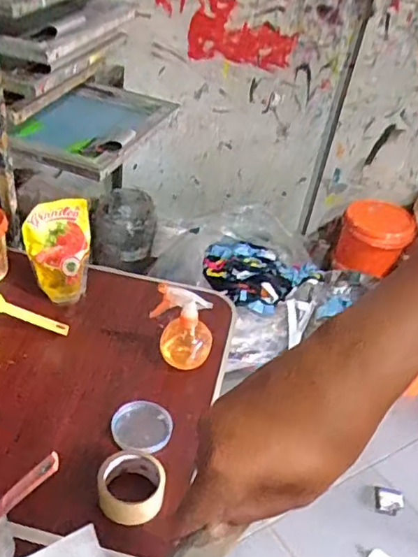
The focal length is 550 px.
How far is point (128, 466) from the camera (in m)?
0.756
